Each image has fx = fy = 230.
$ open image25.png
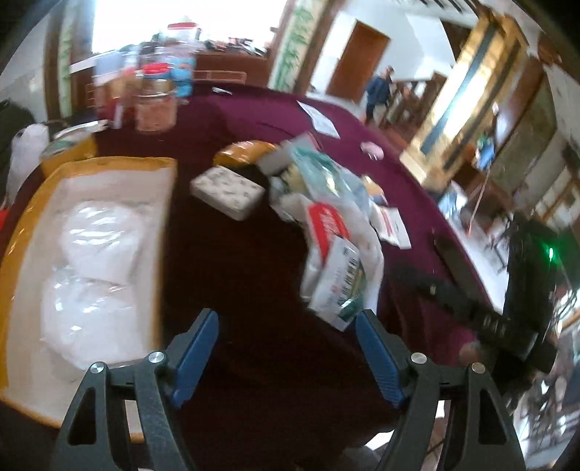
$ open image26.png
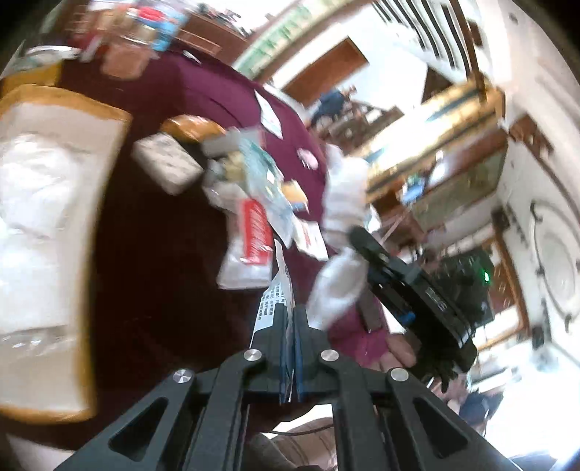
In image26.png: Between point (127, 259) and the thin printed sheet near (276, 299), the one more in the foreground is the thin printed sheet near (276, 299).
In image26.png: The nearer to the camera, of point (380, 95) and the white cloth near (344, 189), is the white cloth near (344, 189).
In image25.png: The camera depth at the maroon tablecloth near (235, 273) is 211 millimeters.
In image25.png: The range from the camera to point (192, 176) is 285 millimeters.
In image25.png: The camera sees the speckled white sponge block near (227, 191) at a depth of 253 millimeters.
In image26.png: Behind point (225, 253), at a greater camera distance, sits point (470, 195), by 2794 millimeters.
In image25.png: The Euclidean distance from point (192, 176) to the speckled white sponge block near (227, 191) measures 76 millimeters.
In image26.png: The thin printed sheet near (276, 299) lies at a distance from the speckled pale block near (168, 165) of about 197 millimeters.
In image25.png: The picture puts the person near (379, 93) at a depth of 2485 millimeters.
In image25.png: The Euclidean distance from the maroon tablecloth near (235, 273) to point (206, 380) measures 104 millimeters.
